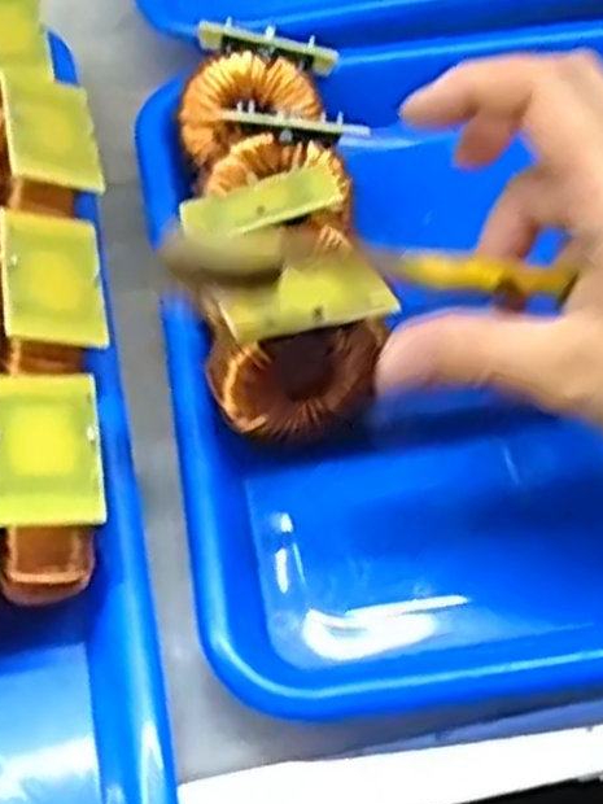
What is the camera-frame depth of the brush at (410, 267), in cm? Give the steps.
Edges: (158, 253), (577, 272)
Physical size across the line of sight ≈ 11.2 cm
Size in the image = √((577 − 158)² + (272 − 253)²) = 419 px
Focal length ≈ 1030 px
Distance from the camera = focal length × physical size ÷ size in the image = 1030 × 11.2 ÷ 419 = 27.5 cm
